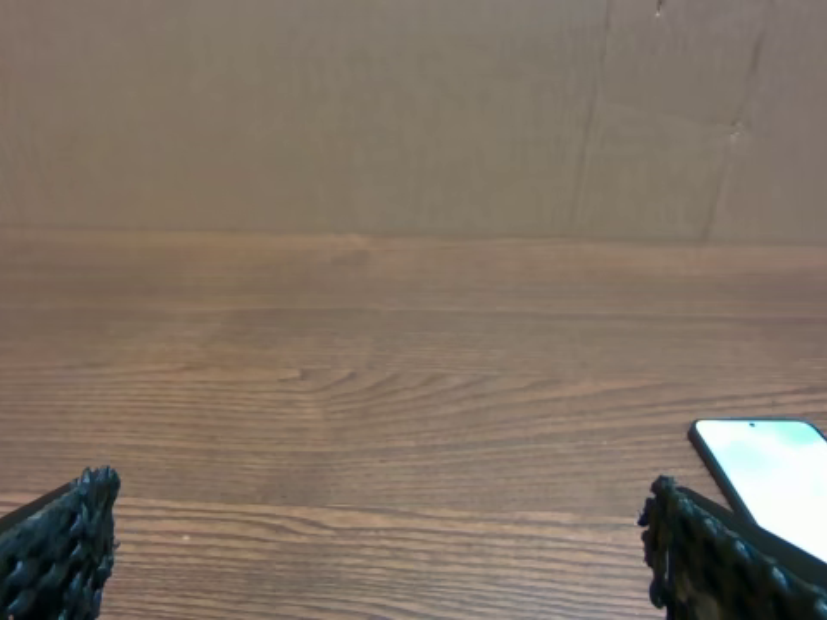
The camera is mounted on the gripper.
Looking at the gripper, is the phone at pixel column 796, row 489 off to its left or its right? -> Right
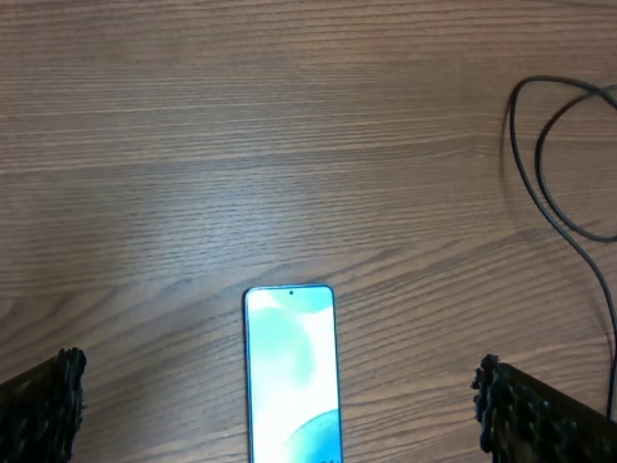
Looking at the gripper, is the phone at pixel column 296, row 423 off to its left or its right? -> Right
